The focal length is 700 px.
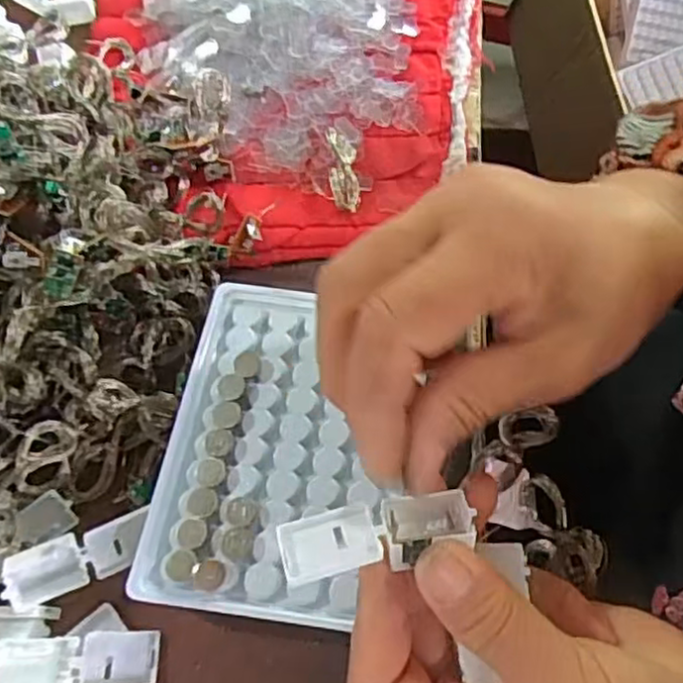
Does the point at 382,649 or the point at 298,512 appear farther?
the point at 298,512

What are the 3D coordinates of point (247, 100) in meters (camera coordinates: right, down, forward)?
(-0.049, -0.130, 0.377)

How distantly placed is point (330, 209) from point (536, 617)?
22.0 centimetres

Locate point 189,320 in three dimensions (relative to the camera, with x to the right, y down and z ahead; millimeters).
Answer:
(-68, -11, 335)

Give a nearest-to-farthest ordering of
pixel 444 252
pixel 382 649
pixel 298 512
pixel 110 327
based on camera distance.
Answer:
pixel 444 252, pixel 382 649, pixel 298 512, pixel 110 327

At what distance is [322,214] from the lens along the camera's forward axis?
1.151 feet

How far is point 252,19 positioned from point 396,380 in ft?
0.947

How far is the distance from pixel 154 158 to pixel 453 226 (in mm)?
221

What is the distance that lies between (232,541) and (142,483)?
53mm

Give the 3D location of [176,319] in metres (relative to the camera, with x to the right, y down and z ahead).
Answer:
(-0.074, -0.011, 0.333)

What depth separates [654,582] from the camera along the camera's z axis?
36.9 centimetres

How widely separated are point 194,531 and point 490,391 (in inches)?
5.43

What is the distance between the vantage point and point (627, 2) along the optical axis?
0.814 meters

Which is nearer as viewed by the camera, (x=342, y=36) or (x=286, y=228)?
(x=286, y=228)

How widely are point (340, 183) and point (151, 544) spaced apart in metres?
0.182

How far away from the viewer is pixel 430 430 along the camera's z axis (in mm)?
196

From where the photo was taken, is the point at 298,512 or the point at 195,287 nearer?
the point at 298,512

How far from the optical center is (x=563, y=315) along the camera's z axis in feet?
0.613

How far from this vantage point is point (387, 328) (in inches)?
6.84

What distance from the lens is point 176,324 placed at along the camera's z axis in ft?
1.092

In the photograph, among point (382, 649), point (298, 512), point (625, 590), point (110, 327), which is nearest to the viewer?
point (382, 649)

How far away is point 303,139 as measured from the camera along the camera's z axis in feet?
1.209

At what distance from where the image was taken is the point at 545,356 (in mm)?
193
